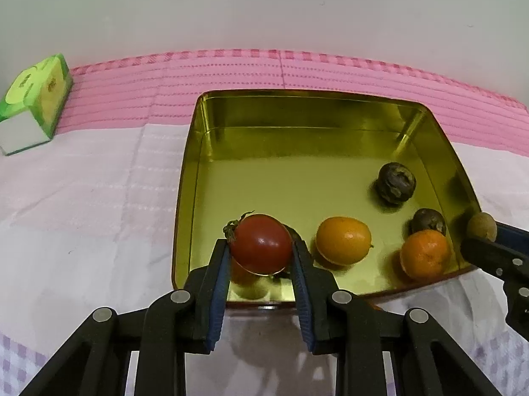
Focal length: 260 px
What's the actual width across the tomato seen at (259, 241)? 1.0 inches
Is the tomato seen at (259, 241) or the green-and-white carton the nearer one? the tomato
